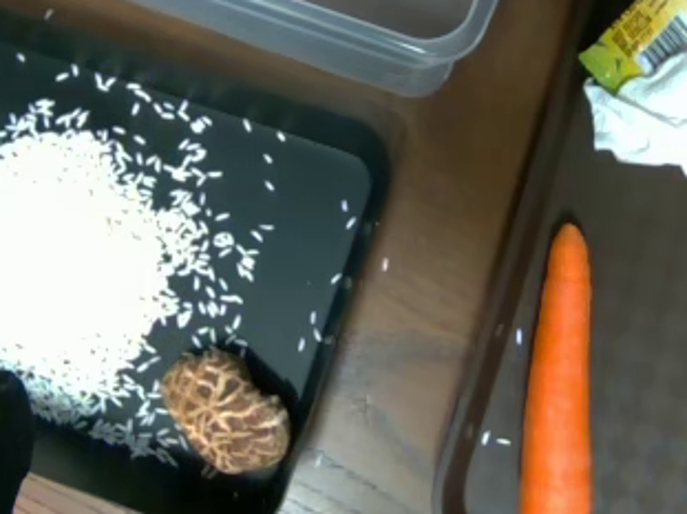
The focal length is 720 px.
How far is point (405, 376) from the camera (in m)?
0.337
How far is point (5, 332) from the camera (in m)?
0.343
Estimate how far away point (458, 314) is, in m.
0.341
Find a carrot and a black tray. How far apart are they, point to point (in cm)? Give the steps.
Carrot: at (557, 488), depth ~ 29.9 cm
Black tray: at (224, 508), depth ~ 32.1 cm
Difference across the image ~ 14.6 cm
Depth difference = 32.1 - 29.9 = 2.2 cm
Total distance = sqrt(difference across the image**2 + depth difference**2) = sqrt(14.6**2 + 2.2**2) = 14.8 cm
